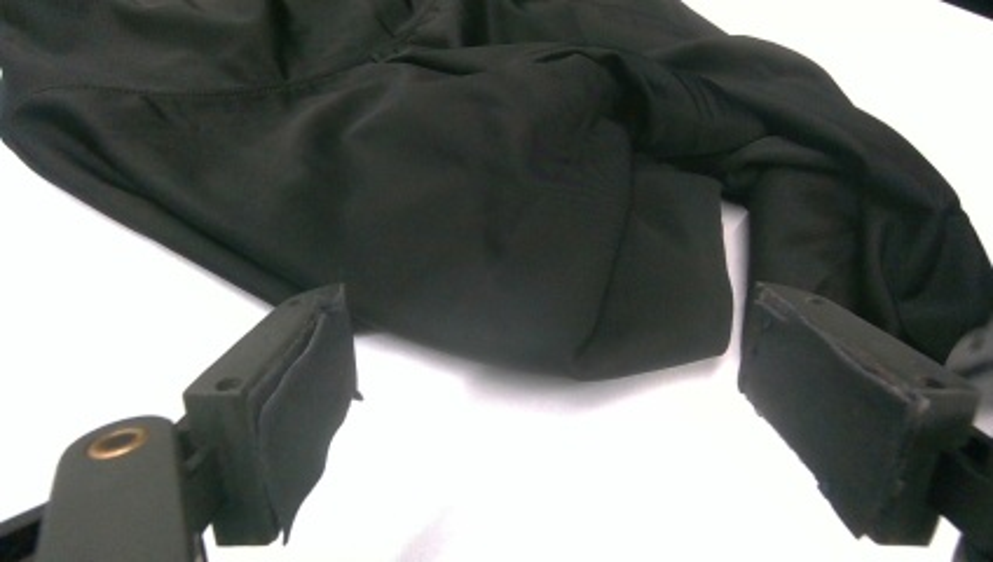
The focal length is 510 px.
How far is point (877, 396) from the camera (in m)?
0.066
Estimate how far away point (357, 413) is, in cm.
14.6
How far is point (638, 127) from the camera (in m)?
0.182
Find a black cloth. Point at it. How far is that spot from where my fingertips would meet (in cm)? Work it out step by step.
Where the fingertips would meet: pixel (540, 315), depth ≈ 11.4 cm
Black cloth: pixel (474, 158), depth ≈ 16.8 cm
Forward = object depth − fingertip depth = 16.8 − 11.4 = 5.4 cm
Right of the fingertips ≈ -1.7 cm
Down from the fingertips ≈ -4.8 cm
Total distance = √(forward² + right² + down²) = √(5.4² + (-1.7)² + (-4.8)²) = 7.4 cm
